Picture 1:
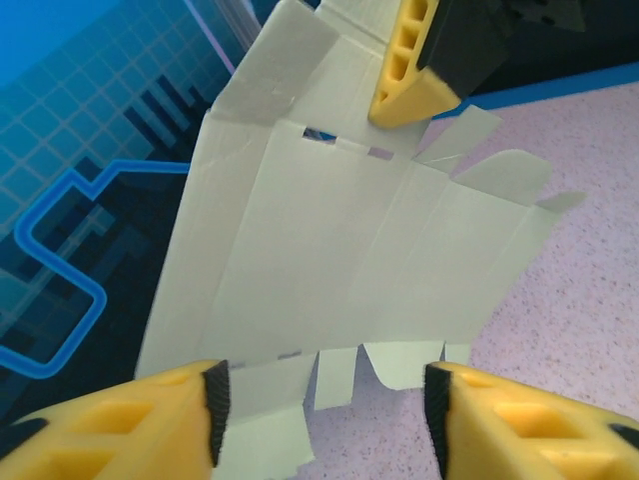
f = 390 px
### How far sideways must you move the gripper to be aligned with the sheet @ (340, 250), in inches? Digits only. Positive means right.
0.3

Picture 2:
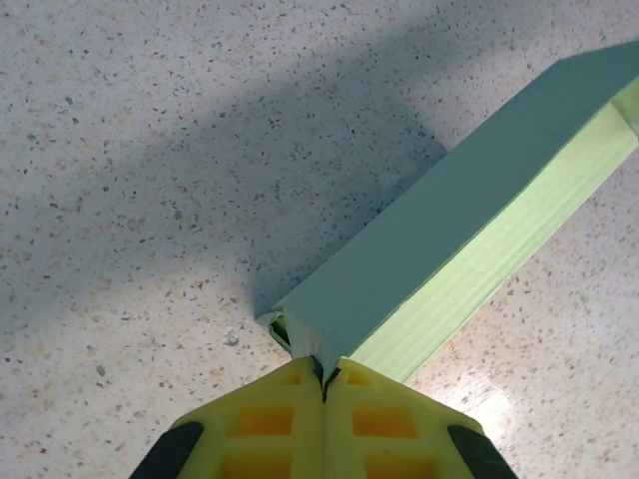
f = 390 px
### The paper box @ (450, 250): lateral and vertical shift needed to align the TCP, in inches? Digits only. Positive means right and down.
[1.5, -0.7]

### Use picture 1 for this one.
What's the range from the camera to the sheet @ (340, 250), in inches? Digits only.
8.9

